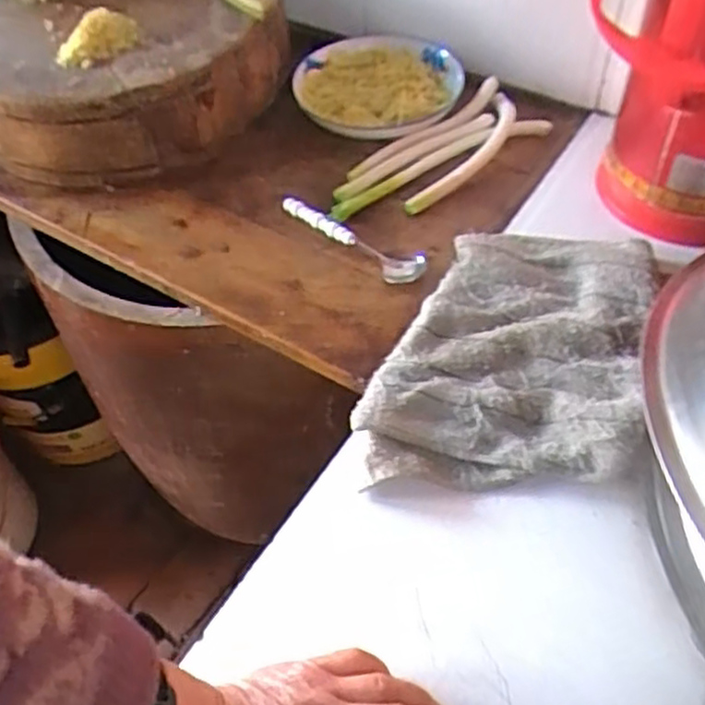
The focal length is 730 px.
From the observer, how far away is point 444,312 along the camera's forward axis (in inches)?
23.63

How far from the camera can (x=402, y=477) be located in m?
0.52

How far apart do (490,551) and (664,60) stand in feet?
1.23

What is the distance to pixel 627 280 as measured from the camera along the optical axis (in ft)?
2.00

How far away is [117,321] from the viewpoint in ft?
2.21

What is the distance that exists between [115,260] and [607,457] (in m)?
0.46

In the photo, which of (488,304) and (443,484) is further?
(488,304)

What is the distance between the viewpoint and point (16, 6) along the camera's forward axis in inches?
30.67

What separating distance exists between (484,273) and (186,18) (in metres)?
0.43

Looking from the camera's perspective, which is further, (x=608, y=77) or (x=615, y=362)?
(x=608, y=77)

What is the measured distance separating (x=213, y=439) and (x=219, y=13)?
0.46 meters

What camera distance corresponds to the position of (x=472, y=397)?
0.55m

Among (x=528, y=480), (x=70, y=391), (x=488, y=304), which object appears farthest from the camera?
(x=70, y=391)

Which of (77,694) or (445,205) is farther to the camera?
(445,205)

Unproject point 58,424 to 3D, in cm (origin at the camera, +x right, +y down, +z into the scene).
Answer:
(-46.9, 11.4, 117.0)

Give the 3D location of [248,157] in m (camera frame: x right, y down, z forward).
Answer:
(-0.108, -0.202, 0.761)

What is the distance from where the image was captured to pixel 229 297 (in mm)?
648

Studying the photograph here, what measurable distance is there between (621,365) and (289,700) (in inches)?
13.58

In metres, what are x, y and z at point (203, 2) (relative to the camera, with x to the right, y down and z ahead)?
(-0.149, -0.350, 0.734)

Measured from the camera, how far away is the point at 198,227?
0.70 m

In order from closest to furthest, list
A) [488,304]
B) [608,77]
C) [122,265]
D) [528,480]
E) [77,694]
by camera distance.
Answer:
[77,694]
[528,480]
[488,304]
[122,265]
[608,77]

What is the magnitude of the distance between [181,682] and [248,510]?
53.6 centimetres

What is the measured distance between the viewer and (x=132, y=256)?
26.88 inches
